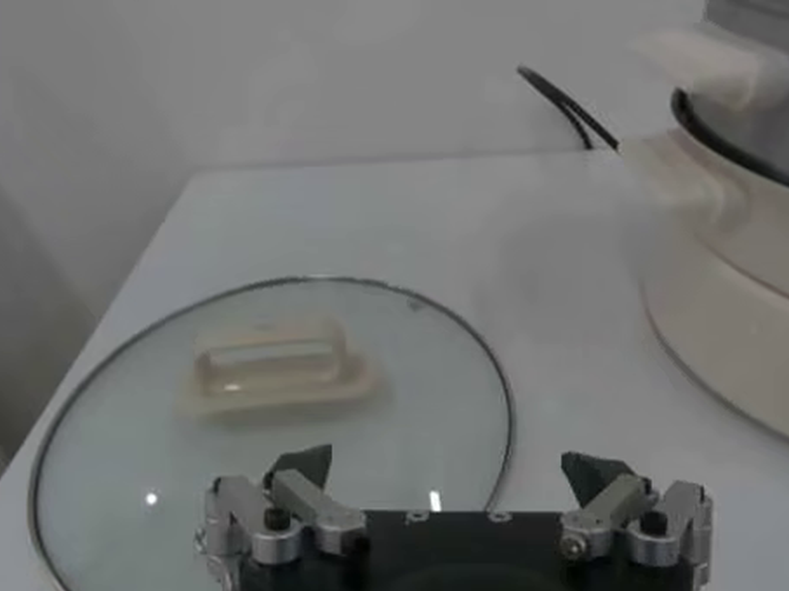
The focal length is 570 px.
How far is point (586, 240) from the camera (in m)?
0.51
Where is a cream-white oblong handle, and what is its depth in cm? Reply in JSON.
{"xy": [725, 66], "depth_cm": 25.3}
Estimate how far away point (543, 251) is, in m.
0.50
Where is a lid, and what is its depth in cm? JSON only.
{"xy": [348, 365], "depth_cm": 34.1}
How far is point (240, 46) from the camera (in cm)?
56.8
